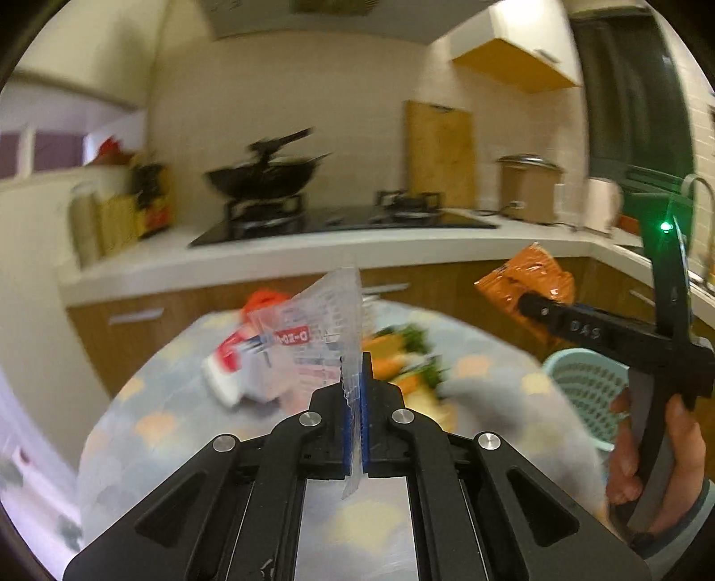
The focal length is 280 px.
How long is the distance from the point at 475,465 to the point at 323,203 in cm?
101.9

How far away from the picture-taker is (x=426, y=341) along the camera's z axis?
0.38m

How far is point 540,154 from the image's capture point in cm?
103.4

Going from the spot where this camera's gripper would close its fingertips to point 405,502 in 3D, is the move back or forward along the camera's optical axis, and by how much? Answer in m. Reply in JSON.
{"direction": "forward", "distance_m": 0.047}

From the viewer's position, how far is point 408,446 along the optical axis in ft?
0.23

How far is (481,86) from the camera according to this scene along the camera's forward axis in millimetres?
897

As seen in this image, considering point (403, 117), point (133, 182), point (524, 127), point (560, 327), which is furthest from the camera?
point (524, 127)

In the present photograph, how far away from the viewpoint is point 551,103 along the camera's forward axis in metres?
0.84

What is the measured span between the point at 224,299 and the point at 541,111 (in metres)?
1.58

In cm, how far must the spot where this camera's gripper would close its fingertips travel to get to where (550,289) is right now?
17.5

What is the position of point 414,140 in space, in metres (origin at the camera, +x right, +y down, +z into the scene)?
(0.216, -0.601, 0.922)

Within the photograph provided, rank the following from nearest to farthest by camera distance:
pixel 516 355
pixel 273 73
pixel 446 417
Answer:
1. pixel 446 417
2. pixel 516 355
3. pixel 273 73

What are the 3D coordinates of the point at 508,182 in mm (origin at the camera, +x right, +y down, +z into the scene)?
(543, -411, 822)

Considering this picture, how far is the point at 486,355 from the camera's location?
34.8cm

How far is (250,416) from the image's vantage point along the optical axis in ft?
0.83

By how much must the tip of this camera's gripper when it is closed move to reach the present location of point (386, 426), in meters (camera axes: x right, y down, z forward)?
(0.009, 0.006, -0.052)

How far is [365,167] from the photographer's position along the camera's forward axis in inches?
38.03

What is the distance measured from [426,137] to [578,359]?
92.9 centimetres

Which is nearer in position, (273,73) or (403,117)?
(273,73)

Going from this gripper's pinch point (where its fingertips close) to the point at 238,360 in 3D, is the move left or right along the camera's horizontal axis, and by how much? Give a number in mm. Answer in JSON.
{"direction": "left", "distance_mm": 117}

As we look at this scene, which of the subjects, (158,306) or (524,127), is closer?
(158,306)

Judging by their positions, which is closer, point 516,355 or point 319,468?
point 319,468

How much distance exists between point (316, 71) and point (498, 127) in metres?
0.85

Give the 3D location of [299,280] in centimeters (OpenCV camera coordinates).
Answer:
(-10.1, -2.7, 47.2)

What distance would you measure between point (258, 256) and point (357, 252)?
168 millimetres

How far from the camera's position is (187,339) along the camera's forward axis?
35.9 centimetres

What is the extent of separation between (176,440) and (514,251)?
0.70m
